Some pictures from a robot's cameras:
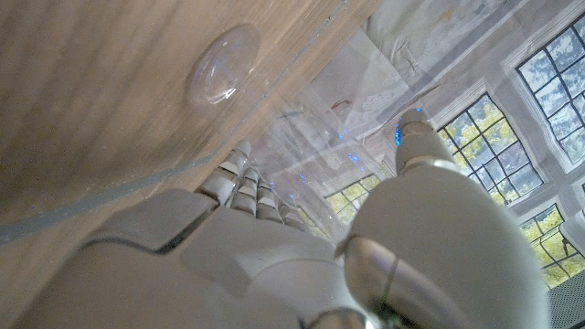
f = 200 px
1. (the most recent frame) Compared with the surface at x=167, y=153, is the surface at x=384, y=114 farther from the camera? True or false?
true
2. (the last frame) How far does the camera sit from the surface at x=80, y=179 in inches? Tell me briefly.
Roughly 4.4 inches from the viewpoint.
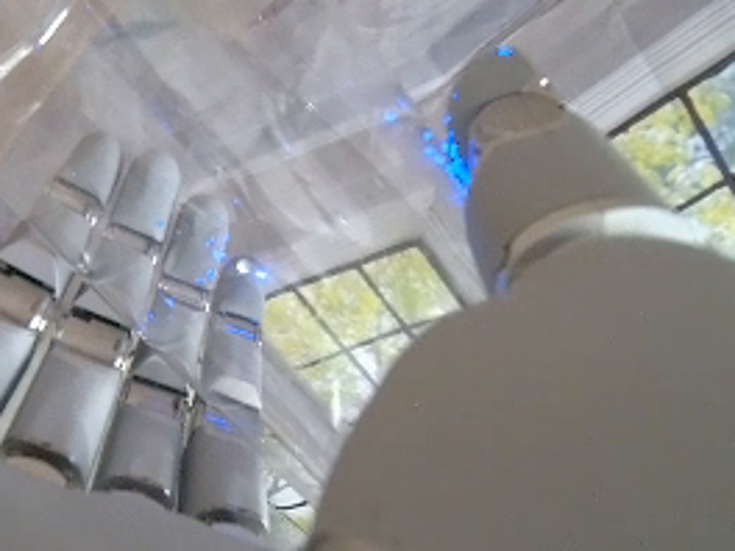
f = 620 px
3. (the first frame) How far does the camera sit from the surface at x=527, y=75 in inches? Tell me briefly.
17.5 inches or so.
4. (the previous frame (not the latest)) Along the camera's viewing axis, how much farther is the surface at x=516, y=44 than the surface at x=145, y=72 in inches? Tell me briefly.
13.5 inches, approximately.
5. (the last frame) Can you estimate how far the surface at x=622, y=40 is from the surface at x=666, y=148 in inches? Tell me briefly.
Around 3.0 inches, point to point.
